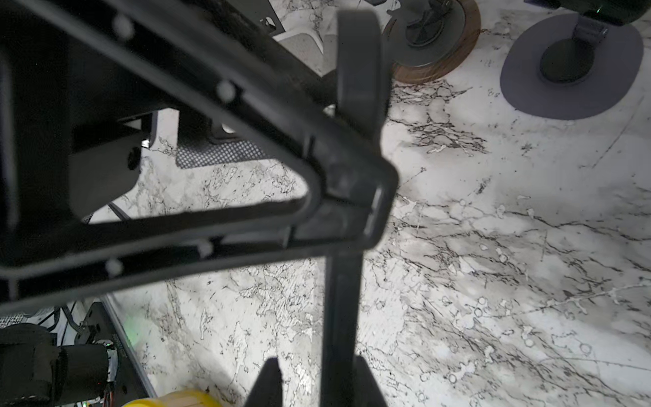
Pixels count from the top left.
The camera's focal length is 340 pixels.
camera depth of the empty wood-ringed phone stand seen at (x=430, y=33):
12.1 in
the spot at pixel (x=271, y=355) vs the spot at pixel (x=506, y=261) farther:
the spot at pixel (x=271, y=355)
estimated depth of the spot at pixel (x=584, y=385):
8.3 in
